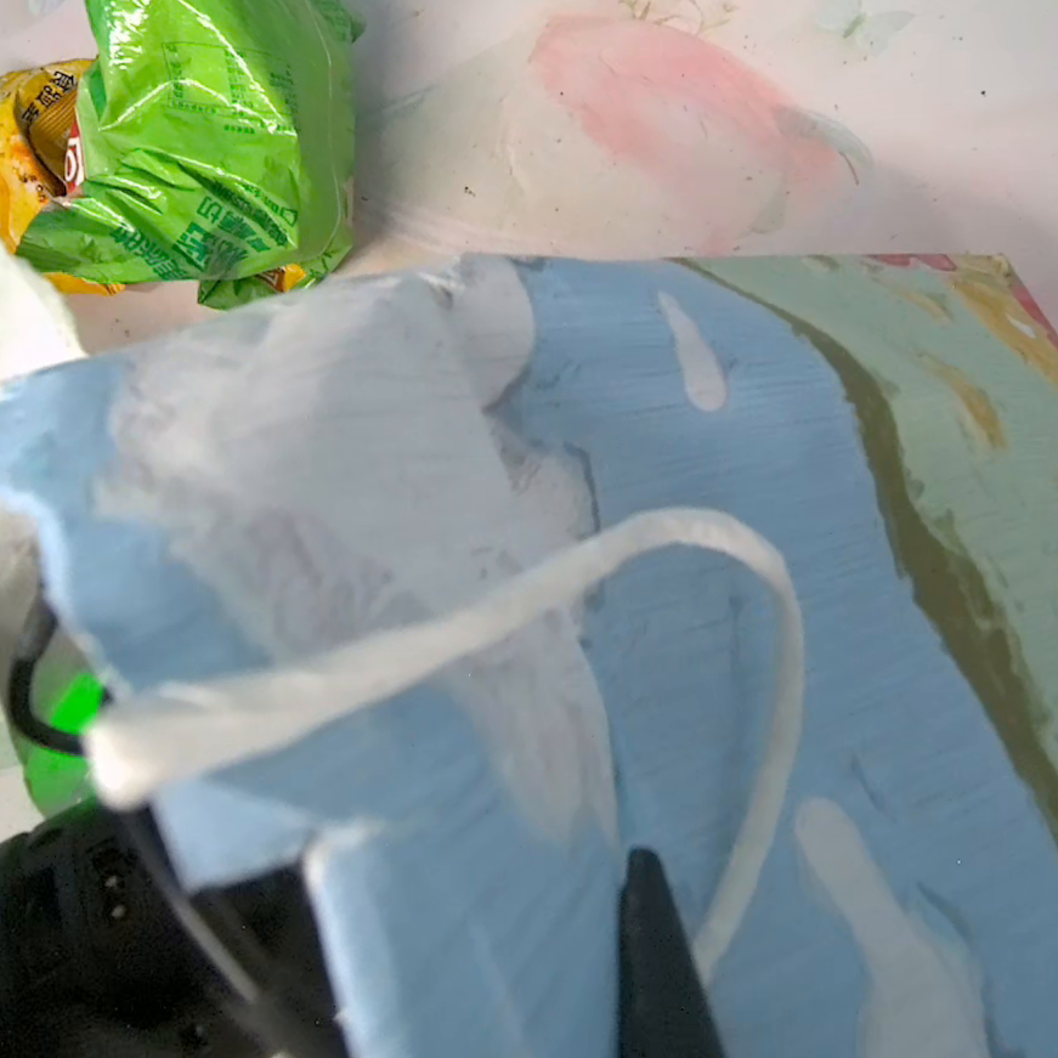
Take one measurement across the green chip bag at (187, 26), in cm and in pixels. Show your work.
Physical size: about 10.5 cm
Edges: (88, 18), (355, 40)
Size in the image = sqrt((355 - 88)^2 + (40 - 18)^2) = 268 px
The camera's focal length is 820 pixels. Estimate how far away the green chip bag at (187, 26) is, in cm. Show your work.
Distance = focal length * physical size / size in the image = 820 * 10.5 / 268 = 32.1 cm
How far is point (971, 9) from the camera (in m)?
0.401
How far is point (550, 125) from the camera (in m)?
0.413
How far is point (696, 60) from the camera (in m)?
0.413
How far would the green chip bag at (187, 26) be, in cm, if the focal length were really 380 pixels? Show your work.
Distance = focal length * physical size / size in the image = 380 * 10.5 / 268 = 14.9 cm
